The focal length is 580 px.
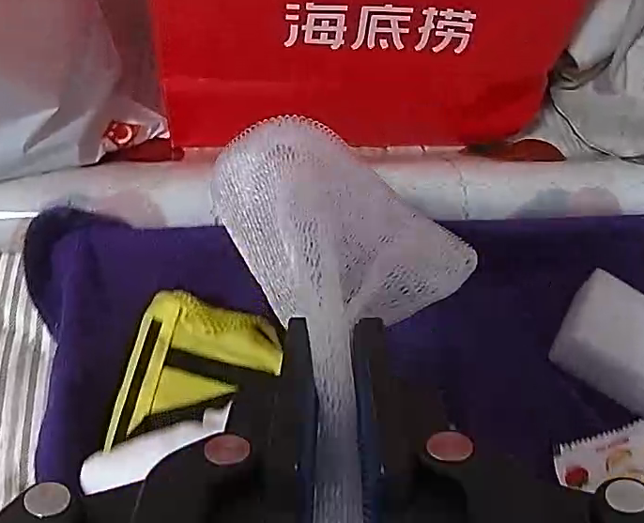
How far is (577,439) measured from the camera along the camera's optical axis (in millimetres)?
250

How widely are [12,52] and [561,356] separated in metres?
0.296

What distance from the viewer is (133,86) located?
31.5 centimetres

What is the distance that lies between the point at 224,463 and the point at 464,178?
0.796ft

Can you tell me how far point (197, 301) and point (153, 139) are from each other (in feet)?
0.403

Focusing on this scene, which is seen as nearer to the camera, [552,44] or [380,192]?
[380,192]

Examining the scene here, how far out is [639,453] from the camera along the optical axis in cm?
23.7

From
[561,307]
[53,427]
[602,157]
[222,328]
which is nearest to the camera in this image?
[53,427]

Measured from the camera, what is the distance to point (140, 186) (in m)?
0.268

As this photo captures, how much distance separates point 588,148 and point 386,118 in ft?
0.536

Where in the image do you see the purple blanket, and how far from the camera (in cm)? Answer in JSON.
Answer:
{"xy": [575, 268], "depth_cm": 28.8}

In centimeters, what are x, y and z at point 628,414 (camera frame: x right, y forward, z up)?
(15.2, 25.6, -8.1)

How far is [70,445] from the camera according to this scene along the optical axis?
20.5cm

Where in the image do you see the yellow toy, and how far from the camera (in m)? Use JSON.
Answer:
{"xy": [191, 352], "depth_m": 0.244}

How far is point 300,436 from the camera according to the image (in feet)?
0.271

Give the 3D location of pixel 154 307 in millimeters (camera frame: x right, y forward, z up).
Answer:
(-75, 251, -22)

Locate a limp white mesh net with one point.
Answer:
[341,250]

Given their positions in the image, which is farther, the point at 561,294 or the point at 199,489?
the point at 561,294

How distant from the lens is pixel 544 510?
0.226ft

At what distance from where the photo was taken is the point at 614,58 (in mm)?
319
